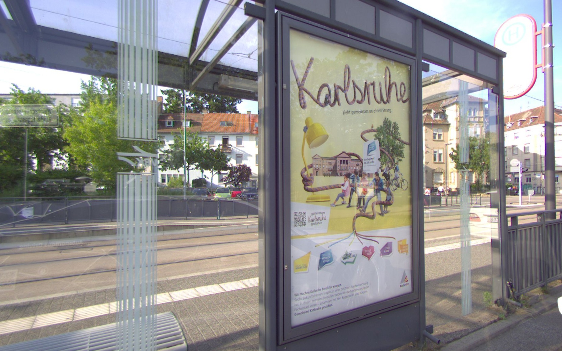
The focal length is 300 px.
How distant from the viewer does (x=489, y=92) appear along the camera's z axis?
323 cm

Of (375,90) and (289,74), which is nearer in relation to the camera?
(289,74)

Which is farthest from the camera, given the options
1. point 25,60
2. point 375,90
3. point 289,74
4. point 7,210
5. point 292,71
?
point 7,210

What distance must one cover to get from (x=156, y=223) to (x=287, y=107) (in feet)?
30.1

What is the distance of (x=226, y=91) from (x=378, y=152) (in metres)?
1.98

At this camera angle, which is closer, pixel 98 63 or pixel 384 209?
pixel 98 63

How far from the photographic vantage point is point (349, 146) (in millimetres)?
2088

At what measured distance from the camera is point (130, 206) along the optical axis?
39.2 ft

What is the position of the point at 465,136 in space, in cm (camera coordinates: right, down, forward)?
(175, -36, 285)

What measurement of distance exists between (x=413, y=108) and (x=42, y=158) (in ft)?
98.8

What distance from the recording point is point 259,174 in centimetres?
164

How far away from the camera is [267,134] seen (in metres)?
1.60

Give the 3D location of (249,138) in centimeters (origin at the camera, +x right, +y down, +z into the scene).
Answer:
(-17, -20, 167)

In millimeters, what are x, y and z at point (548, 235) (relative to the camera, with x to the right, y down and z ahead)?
(3458, 748, 3894)

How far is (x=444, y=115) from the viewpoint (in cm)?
5515

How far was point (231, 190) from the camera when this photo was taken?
1.64 metres

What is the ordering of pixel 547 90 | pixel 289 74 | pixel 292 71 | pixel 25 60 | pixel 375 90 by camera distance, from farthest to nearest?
1. pixel 547 90
2. pixel 25 60
3. pixel 375 90
4. pixel 292 71
5. pixel 289 74

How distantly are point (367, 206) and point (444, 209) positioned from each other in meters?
18.4

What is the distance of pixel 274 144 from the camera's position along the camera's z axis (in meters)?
1.67

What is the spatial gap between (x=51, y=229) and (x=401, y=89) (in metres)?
9.74

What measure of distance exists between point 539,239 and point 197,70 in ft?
14.5

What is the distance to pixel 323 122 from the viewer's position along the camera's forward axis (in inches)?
75.7
